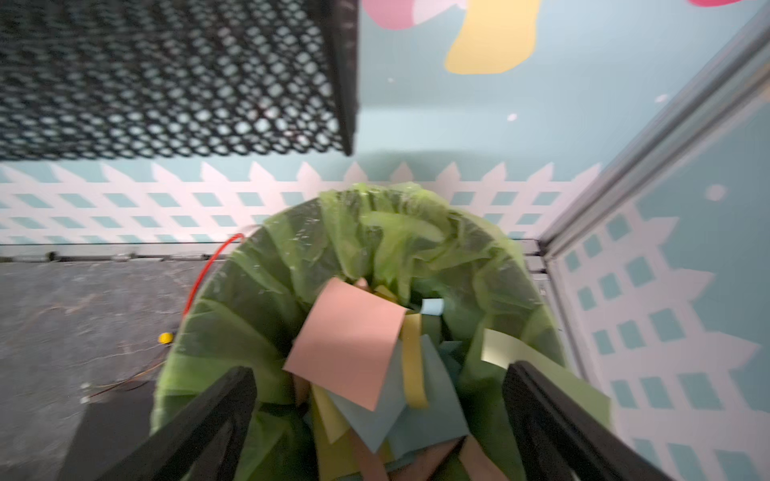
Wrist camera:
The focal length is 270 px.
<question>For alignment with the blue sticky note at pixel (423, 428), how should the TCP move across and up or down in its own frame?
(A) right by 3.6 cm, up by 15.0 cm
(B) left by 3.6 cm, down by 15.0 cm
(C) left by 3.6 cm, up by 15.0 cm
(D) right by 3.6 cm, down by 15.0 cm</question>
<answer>(D)</answer>
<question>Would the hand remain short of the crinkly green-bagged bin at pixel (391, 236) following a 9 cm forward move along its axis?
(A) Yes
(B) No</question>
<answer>(A)</answer>
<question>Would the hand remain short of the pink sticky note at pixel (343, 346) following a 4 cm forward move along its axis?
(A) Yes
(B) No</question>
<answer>(A)</answer>
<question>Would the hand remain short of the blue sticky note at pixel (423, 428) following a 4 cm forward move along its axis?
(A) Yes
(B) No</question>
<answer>(A)</answer>
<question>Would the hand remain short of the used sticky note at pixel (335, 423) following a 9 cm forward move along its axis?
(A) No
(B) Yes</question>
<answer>(A)</answer>
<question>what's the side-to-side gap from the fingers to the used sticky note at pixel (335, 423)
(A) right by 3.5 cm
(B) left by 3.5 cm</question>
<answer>(B)</answer>
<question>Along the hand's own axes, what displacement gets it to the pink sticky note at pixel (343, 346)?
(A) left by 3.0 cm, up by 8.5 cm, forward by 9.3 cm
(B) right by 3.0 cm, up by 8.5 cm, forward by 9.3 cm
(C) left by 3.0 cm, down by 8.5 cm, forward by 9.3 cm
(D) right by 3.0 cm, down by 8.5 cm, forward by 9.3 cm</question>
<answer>(C)</answer>
